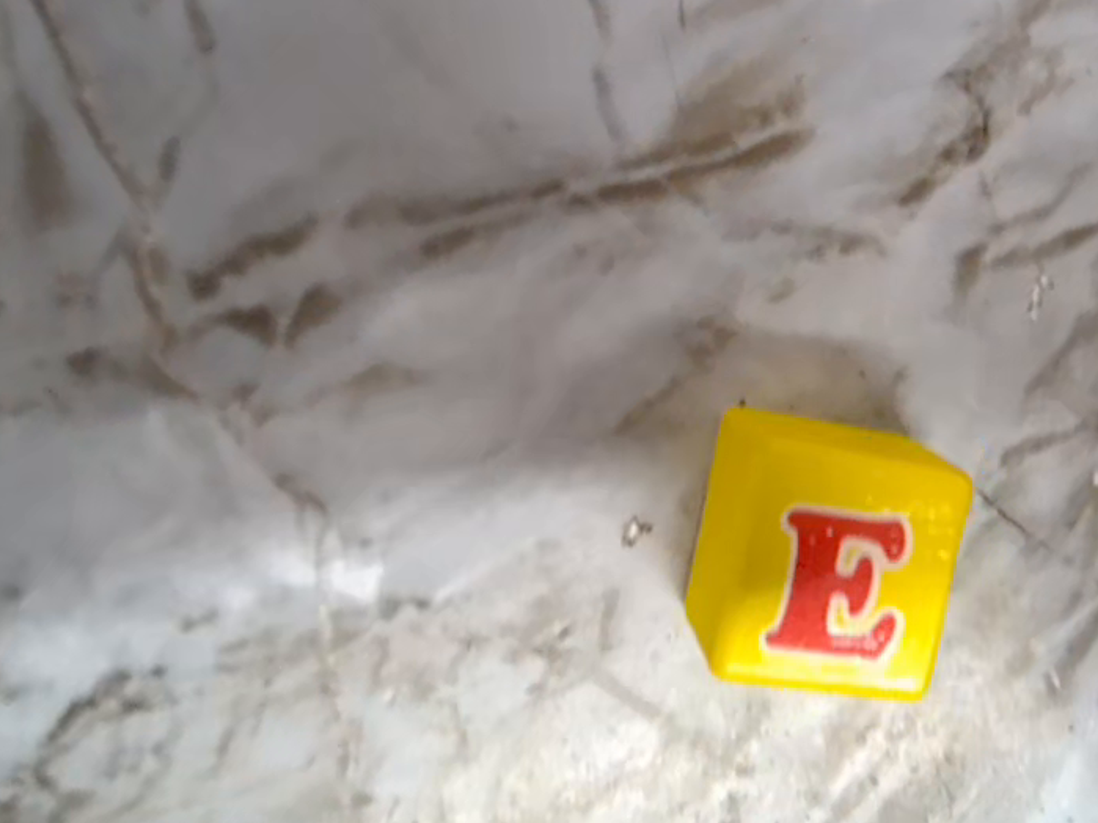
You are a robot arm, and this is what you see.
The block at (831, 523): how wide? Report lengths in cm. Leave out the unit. 3.1
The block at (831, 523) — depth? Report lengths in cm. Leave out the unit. 12.6
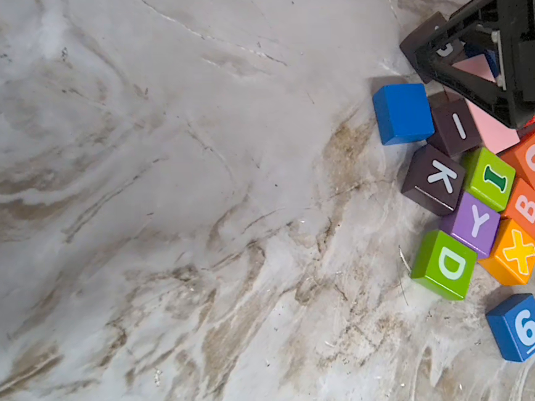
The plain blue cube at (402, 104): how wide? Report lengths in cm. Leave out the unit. 3.2
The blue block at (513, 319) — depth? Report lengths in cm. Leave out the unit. 24.9
